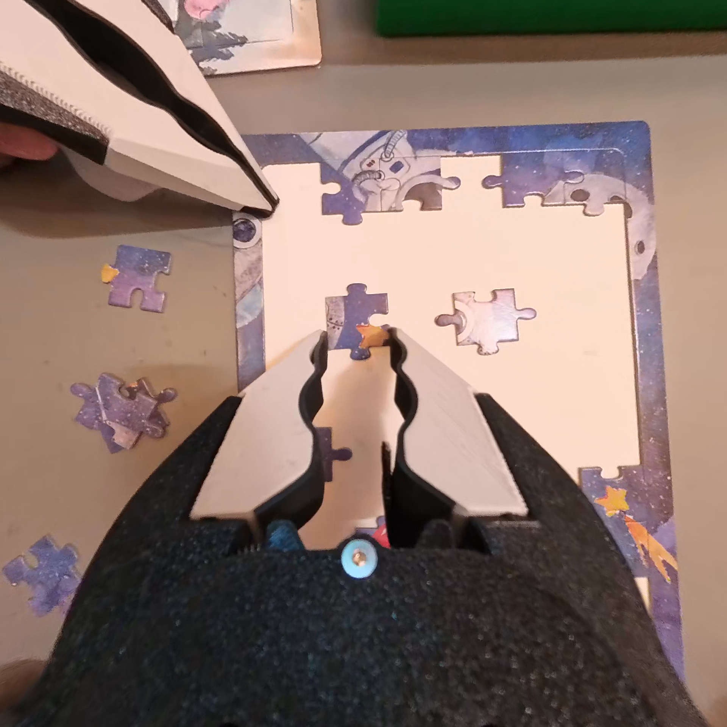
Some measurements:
### Estimate the camera's range to the spot at pixel 420,8.
146 millimetres

### Is the spot at pixel 331,191 at less than 360 millimetres from the camera?
yes

### Calculate the distance from the spot at pixel 662,346 to the spot at pixel 331,191.
187 millimetres

### Along the viewing direction, how far away is the spot at pixel 662,346?
156 millimetres

### How far away does the spot at pixel 695,510 sit from the point where this was shot?
153 millimetres

